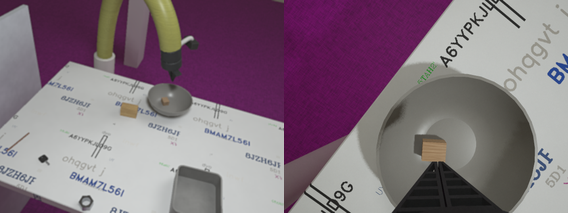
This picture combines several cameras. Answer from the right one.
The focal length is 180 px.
Operator: So is the block at (433, 150) further from the camera than 40 cm, would you say?
(a) Yes
(b) No
Robot: b
Operator: the spot at (471, 89) or the spot at (288, 151) nearer to camera
(a) the spot at (288, 151)
(b) the spot at (471, 89)
Robot: b
Operator: Report the depth value at the spot at (529, 11).
(a) 22.8 cm
(b) 48.8 cm
(c) 104.6 cm
Robot: a
Operator: The spot at (367, 189) nearer to the lens than the spot at (324, 101)?
(a) No
(b) Yes
Robot: b
